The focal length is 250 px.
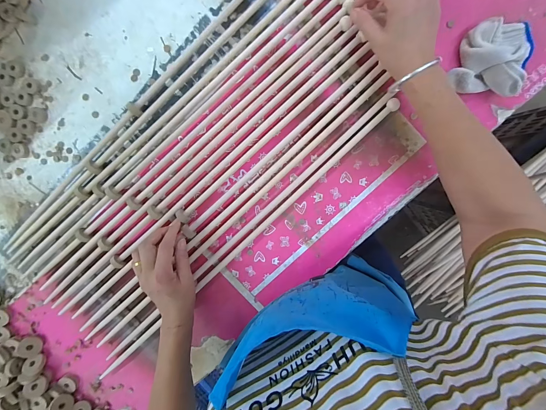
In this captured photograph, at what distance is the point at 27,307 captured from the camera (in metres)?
0.474

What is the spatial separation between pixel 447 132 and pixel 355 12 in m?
0.209

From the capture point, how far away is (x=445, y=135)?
318 mm

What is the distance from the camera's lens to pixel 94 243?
0.439 metres

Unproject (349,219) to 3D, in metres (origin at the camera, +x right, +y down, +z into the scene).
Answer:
(0.130, 0.024, 0.427)

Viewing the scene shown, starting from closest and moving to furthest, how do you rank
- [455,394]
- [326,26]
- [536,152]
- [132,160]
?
[455,394] < [326,26] < [132,160] < [536,152]

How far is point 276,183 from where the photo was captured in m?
0.427

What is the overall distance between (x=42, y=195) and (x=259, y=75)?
0.438 metres

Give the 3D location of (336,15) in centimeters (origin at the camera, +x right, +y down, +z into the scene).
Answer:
(9.6, -28.4, 37.9)

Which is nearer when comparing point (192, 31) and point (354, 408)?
point (354, 408)

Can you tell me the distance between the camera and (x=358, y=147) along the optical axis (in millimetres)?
411

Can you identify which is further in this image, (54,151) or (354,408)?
(54,151)

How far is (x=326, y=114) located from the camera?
405 millimetres

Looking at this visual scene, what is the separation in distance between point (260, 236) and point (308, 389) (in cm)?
24.1

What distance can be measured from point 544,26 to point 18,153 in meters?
0.862

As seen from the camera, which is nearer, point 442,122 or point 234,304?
point 442,122

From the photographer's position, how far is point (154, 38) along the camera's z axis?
1.337 feet

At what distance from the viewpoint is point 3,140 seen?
16.97 inches

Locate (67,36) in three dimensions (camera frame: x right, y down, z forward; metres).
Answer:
(-0.335, -0.276, 0.413)

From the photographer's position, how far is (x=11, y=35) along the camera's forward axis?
414 mm

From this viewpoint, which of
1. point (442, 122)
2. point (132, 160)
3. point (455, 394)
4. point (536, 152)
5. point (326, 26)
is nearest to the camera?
point (455, 394)

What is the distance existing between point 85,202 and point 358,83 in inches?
19.58

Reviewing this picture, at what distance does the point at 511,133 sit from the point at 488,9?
553 millimetres
